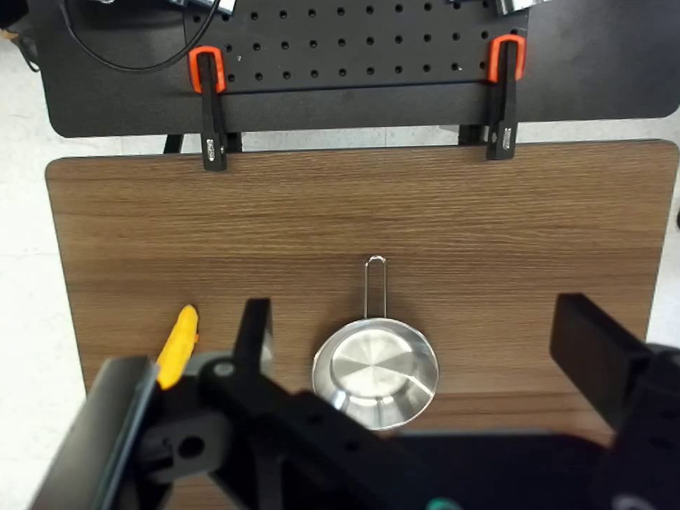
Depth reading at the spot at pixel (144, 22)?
0.454 m

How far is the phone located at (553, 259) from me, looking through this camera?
I'd need a view that shows the phone, and this one doesn't.

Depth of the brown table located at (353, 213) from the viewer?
0.517 m

